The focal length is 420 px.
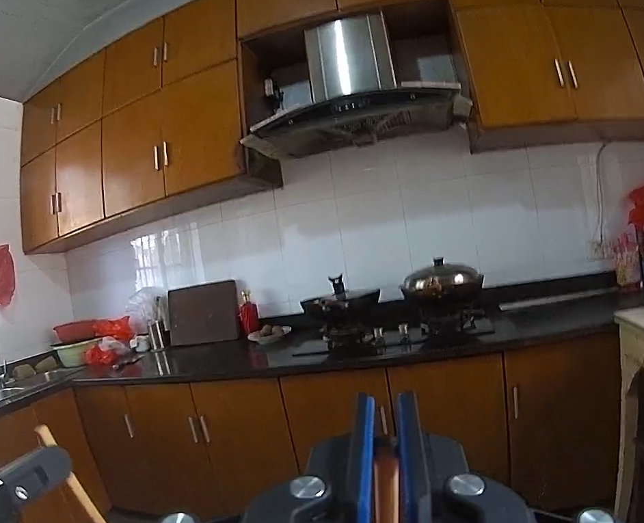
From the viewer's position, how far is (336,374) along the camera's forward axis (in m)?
1.340

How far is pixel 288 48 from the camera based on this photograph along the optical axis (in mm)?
1777

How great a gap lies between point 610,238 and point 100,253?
275.0cm

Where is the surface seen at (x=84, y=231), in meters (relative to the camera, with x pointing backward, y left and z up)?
(-1.971, 1.263, 0.184)

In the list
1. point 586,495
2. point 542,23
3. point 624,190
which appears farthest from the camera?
point 624,190

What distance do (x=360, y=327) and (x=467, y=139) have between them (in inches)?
37.54

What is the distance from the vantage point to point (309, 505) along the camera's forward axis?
0.232 feet

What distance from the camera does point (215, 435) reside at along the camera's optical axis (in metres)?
1.480

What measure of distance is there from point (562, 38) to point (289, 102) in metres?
1.271

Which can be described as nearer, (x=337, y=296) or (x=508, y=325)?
(x=508, y=325)

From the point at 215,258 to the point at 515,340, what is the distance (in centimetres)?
148.0

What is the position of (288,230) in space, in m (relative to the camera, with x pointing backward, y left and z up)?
(-1.973, 0.160, 0.148)

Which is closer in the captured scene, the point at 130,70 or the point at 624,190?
the point at 624,190

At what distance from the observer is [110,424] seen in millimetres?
1650

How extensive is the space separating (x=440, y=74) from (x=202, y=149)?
1100mm

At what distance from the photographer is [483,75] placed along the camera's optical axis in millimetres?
1355

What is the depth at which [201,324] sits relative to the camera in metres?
2.027

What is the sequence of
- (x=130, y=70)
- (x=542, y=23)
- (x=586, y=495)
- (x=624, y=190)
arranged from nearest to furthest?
(x=586, y=495) < (x=542, y=23) < (x=624, y=190) < (x=130, y=70)

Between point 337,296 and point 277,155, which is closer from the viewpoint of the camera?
point 337,296

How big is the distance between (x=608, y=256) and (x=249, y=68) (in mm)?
1797

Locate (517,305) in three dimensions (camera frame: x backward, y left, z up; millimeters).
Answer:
(-1623, -814, -178)

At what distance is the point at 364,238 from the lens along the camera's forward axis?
1.869 metres

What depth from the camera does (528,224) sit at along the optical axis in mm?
1666
